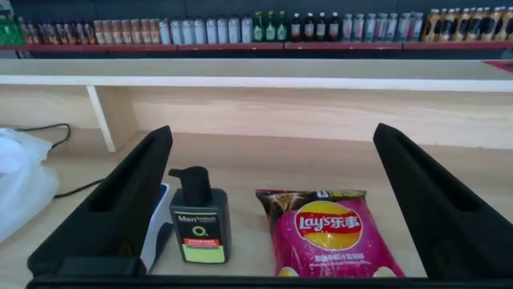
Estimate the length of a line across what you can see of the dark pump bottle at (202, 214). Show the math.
Physical size ≈ 5.4 cm
Edges: (172, 218), (227, 212)
Apparent size = √((227 − 172)² + (218 − 212)²) = 55 px
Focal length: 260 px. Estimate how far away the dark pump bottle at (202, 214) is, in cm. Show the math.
Depth = focal length × physical size ÷ apparent size = 260 × 5.4 ÷ 55 = 25.5 cm
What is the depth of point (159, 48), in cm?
183.2
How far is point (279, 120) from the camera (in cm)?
50.5
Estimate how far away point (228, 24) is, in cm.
169.6
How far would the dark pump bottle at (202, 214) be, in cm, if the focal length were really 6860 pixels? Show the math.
Depth = focal length × physical size ÷ apparent size = 6860 × 5.4 ÷ 55 = 673.5 cm
